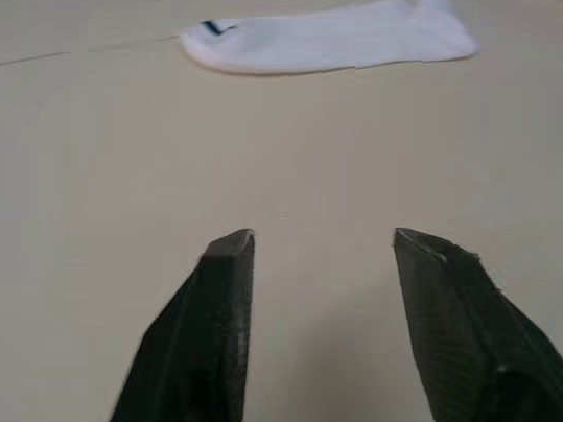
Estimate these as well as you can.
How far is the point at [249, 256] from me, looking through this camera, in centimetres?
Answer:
8.5
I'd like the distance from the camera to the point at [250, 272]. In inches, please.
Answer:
3.4
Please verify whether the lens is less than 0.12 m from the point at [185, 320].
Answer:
Yes.
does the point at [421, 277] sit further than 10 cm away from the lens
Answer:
No.
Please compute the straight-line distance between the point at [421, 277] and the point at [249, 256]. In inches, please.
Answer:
1.3
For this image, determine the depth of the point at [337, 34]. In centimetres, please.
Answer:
29.9
